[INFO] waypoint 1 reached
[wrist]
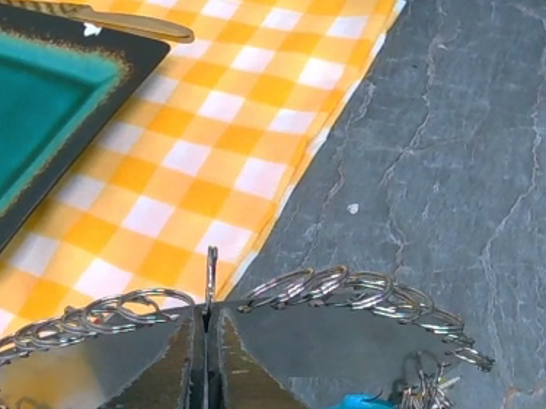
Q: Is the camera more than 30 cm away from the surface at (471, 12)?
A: yes
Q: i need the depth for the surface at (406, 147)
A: I'd estimate 37.2 cm.
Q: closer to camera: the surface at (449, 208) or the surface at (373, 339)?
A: It's the surface at (373, 339).
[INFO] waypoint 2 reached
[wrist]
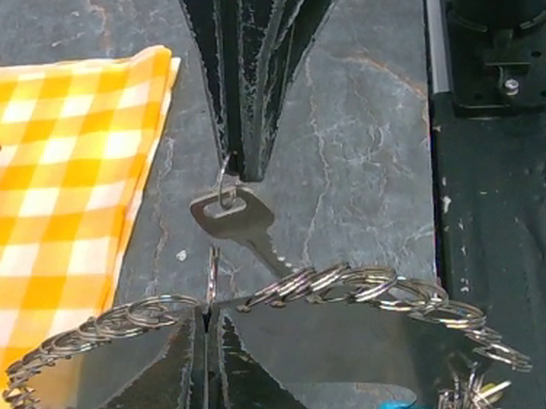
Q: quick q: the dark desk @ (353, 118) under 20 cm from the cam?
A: no
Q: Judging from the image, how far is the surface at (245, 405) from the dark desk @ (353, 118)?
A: About 34.3 cm, straight-line.
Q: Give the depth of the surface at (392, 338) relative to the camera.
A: Roughly 16.3 cm from the viewpoint.
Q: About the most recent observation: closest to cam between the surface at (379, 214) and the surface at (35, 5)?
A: I'd say the surface at (379, 214).
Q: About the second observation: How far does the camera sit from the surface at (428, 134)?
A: Its depth is about 39.3 cm.
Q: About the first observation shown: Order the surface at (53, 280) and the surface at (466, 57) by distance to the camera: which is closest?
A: The surface at (53, 280) is closest.
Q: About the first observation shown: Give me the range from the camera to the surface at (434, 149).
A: 37.0 cm or so.
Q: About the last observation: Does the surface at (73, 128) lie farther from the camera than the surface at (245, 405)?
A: yes
